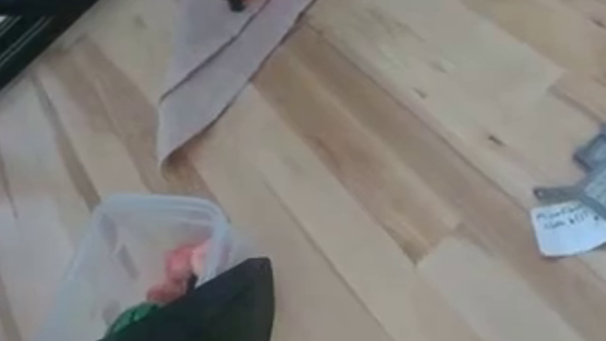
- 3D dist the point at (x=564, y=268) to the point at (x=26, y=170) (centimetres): 56.6
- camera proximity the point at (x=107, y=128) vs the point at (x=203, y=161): point at (x=203, y=161)
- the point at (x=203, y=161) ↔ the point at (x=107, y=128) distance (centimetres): 14.6
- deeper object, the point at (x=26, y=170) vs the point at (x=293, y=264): point at (x=26, y=170)
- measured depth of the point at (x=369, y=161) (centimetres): 47.0
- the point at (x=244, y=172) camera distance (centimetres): 53.0
